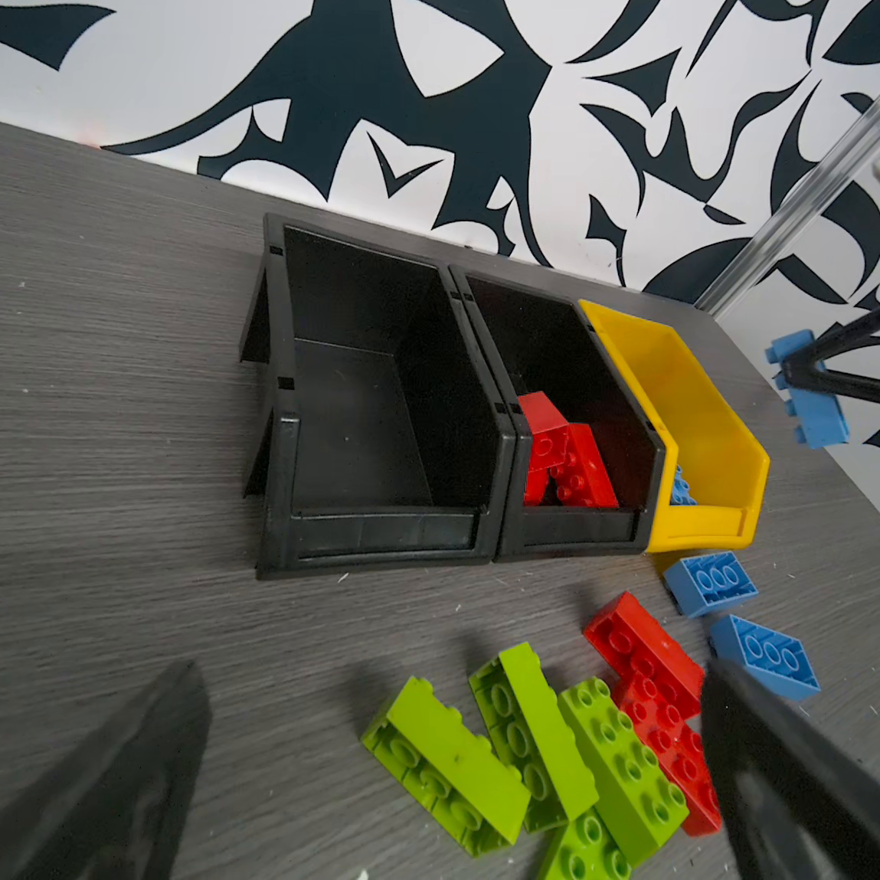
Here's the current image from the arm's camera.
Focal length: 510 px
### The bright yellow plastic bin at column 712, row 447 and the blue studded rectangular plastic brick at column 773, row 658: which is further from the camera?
The bright yellow plastic bin.

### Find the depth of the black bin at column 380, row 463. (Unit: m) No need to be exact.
0.32m.

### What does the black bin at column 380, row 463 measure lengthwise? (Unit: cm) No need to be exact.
19cm.

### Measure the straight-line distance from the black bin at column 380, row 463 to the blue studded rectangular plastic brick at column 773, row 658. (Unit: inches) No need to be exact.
11in.

